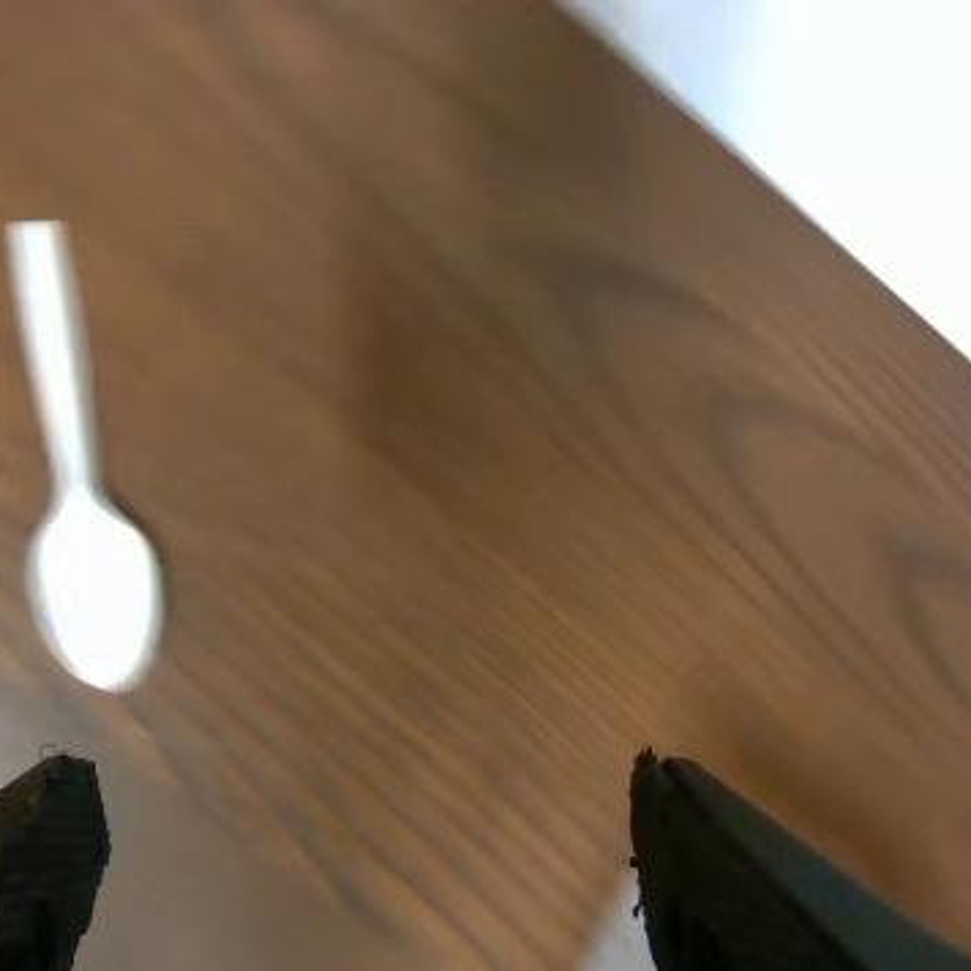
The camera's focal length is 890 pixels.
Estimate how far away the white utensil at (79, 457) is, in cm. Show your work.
Actual size ≈ 17.0 cm
Edges: (54, 224), (105, 687)
Size in pixels = √((105 − 54)² + (687 − 224)²) = 466 px
Distance from the camera = focal length × actual size ÷ size in pixels = 890 × 17.0 ÷ 466 = 32.5 cm
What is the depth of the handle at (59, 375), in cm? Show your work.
Actual size ≈ 9.8 cm
Edges: (34, 222), (78, 483)
Size in pixels = √((78 − 34)² + (483 − 222)²) = 265 px
Distance from the camera = focal length × actual size ÷ size in pixels = 890 × 9.8 ÷ 265 = 32.9 cm
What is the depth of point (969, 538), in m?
0.403
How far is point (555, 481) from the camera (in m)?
0.361
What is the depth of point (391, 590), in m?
0.342
